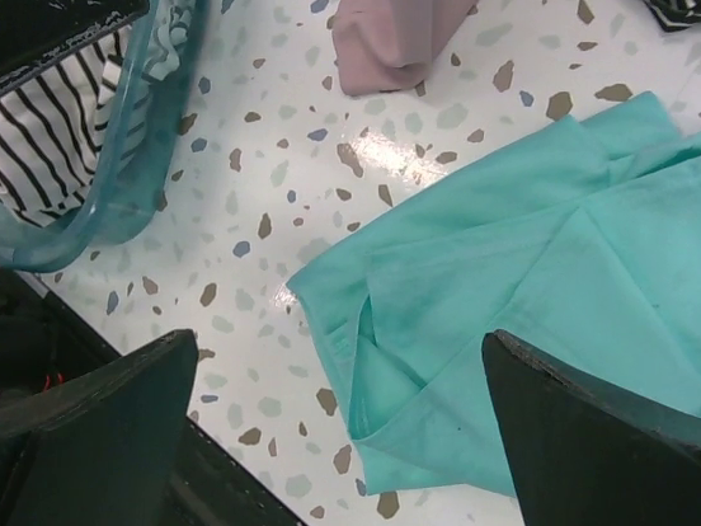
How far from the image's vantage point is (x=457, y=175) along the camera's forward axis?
0.315m

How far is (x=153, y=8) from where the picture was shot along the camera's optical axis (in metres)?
0.342

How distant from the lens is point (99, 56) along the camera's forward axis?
412mm

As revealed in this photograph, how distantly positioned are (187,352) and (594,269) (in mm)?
222

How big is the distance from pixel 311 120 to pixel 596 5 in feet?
0.650

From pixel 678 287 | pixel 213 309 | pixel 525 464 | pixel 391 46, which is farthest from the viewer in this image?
pixel 213 309

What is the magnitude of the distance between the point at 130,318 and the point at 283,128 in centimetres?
20.5

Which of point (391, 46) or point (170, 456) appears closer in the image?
point (170, 456)

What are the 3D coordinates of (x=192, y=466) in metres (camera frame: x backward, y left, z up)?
(-0.375, 0.122, -0.157)

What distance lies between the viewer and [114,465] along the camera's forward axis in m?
0.095

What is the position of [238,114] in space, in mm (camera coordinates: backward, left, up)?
(-403, 90, 118)

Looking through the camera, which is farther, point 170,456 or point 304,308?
point 304,308

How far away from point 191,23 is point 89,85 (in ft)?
0.332

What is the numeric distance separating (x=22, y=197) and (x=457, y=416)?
0.400m

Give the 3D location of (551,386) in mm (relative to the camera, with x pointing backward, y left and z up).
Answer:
(-101, -41, -25)

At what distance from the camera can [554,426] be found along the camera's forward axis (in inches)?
3.92

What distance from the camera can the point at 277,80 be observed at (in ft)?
1.290

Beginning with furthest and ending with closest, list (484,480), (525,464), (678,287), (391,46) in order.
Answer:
1. (391,46)
2. (484,480)
3. (678,287)
4. (525,464)

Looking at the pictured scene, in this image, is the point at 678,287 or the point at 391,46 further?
the point at 391,46

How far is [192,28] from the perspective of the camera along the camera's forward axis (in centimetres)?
43.2

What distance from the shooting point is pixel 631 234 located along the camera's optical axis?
0.262 metres

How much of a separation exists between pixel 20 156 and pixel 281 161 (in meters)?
0.232

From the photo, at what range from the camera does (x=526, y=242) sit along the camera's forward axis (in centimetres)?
29.1
